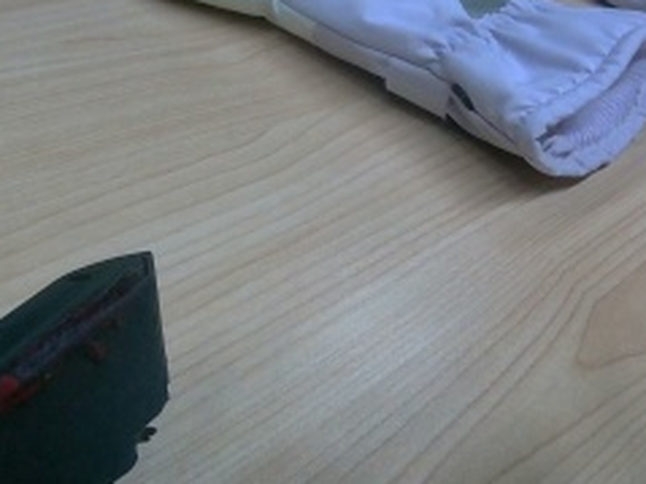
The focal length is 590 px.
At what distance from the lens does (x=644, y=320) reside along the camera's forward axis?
0.155m

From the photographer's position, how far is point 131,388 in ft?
0.261

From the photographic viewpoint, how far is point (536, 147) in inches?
7.11

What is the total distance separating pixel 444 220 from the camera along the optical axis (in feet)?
0.601

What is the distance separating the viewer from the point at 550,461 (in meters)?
0.125

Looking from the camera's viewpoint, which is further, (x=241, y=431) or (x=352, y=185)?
(x=352, y=185)

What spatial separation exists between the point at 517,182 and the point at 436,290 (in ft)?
0.204

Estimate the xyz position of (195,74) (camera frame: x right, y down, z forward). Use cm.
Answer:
(-4.9, -6.6, 24.0)

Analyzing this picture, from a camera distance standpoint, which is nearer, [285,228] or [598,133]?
[285,228]

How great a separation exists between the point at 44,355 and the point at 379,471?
81mm

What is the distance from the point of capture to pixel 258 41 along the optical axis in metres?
0.263

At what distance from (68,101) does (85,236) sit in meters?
0.073

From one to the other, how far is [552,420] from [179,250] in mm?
108

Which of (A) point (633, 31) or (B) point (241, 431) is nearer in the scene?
(B) point (241, 431)

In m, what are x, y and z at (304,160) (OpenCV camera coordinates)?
(-0.006, -0.027, 0.202)

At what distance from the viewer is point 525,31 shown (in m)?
0.203

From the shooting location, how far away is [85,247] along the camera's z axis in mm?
169

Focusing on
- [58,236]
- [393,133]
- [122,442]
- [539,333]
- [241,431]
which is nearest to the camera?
[122,442]

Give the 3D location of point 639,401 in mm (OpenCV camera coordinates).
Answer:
(79, 40, 136)

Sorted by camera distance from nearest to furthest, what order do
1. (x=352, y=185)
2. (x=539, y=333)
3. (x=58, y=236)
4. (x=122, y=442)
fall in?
(x=122, y=442) → (x=539, y=333) → (x=58, y=236) → (x=352, y=185)

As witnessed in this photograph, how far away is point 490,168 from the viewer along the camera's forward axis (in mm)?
203

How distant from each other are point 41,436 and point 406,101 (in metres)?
0.196

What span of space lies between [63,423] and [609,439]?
0.116 m
